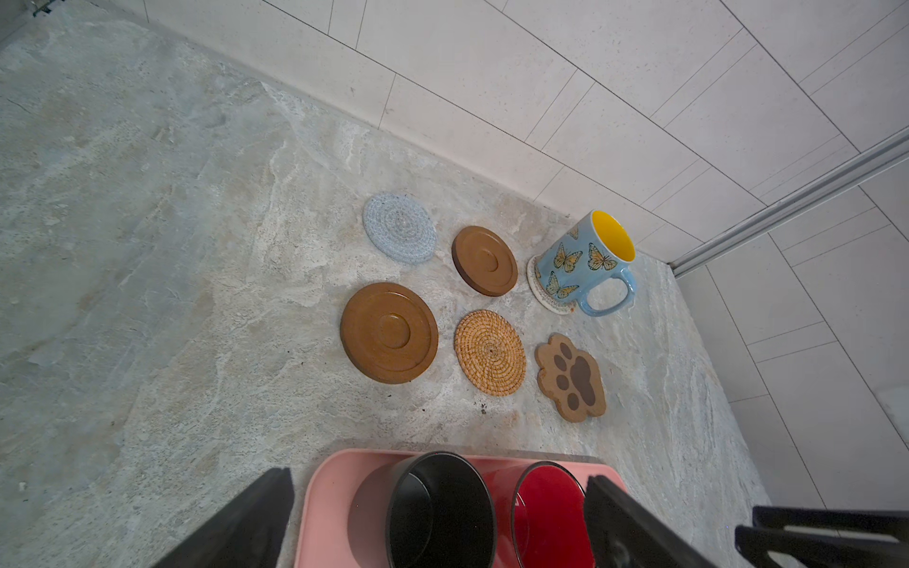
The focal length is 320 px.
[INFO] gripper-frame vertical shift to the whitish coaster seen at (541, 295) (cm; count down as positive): 12.9
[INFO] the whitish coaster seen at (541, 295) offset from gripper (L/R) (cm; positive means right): 16.5
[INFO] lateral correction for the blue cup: right
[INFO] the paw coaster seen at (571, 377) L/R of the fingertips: right
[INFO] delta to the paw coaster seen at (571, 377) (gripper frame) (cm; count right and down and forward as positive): (19.1, 20.5, 29.5)
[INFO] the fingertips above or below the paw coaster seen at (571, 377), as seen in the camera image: below
